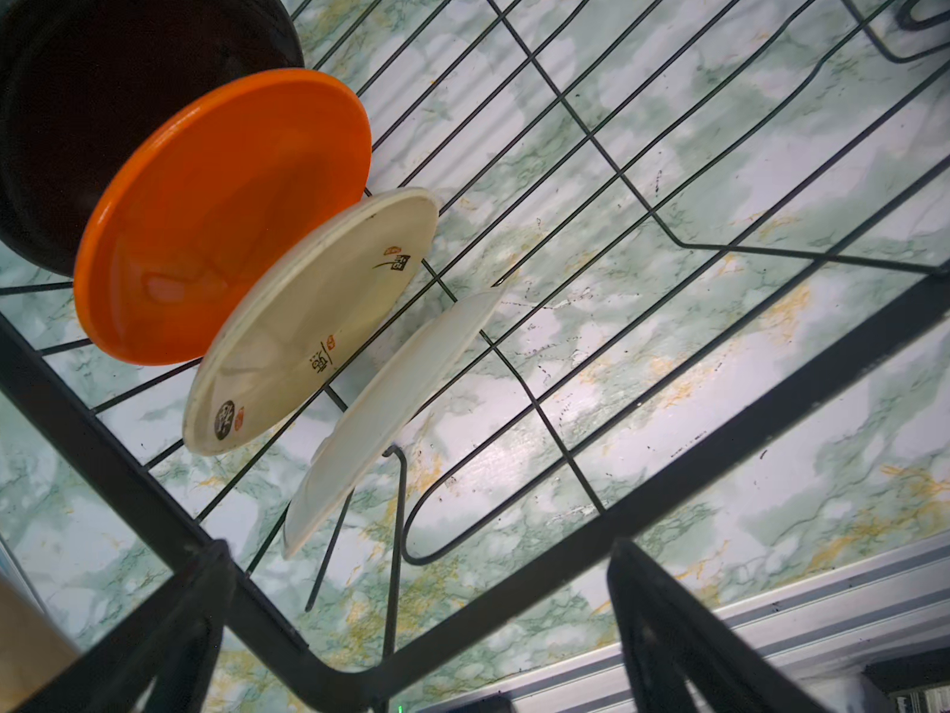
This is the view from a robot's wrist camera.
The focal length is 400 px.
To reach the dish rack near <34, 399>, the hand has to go left.
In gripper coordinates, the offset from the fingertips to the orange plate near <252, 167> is 7 cm left, 7 cm up and 11 cm forward.
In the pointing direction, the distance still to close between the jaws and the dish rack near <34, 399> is 5 cm.
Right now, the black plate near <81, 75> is 19 cm from the gripper tips.
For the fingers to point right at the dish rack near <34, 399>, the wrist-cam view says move up.
